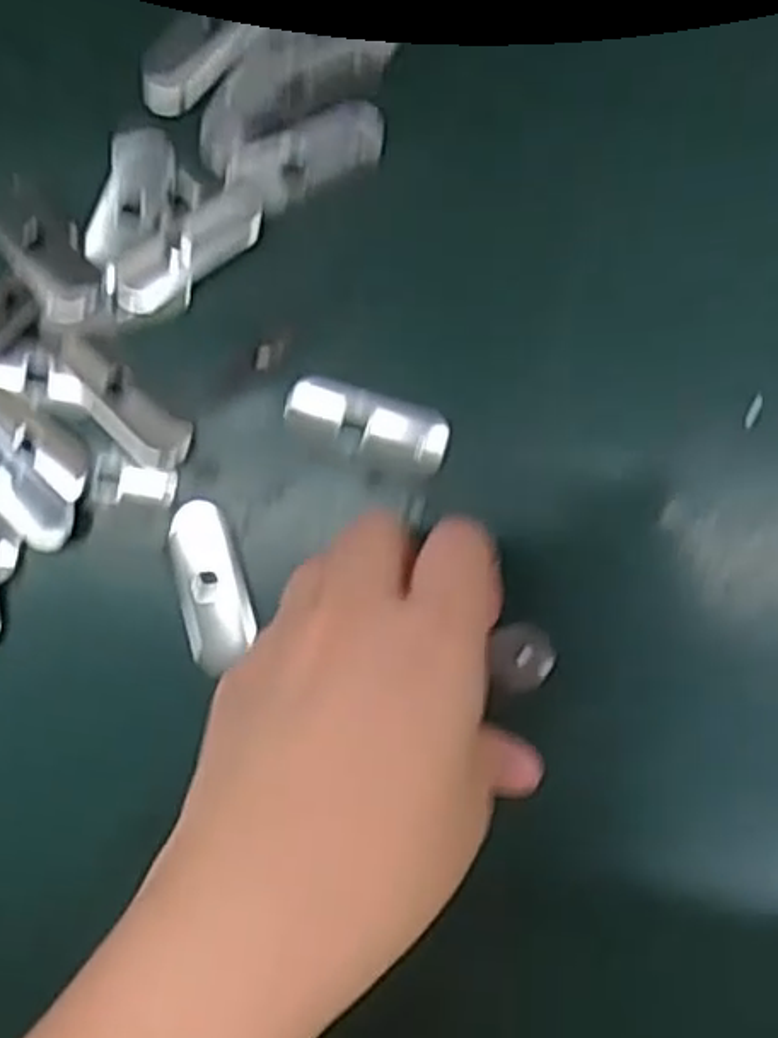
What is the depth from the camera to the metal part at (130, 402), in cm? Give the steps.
Opposite edges: (55, 351), (185, 459)
True span parallel to the image plane ≈ 5.3 cm
Span in the image = √((185 - 55)² + (459 - 351)²) = 169 px
Focal length ≈ 1040 px
Distance from the camera = focal length · true span / span in the image = 1040 · 5.3 / 169 = 32.6 cm
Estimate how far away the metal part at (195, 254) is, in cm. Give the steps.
Opposite edges: (117, 309), (256, 199)
True span parallel to the image plane ≈ 5.5 cm
Span in the image = √((256 - 117)² + (309 - 199)²) = 177 px
Distance from the camera = focal length · true span / span in the image = 1040 · 5.5 / 177 = 32.3 cm
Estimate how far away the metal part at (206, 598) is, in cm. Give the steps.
Opposite edges: (190, 500), (232, 666)
True span parallel to the image plane ≈ 5.3 cm
Span in the image = √((232 - 190)² + (666 - 500)²) = 171 px
Distance from the camera = focal length · true span / span in the image = 1040 · 5.3 / 171 = 32.2 cm
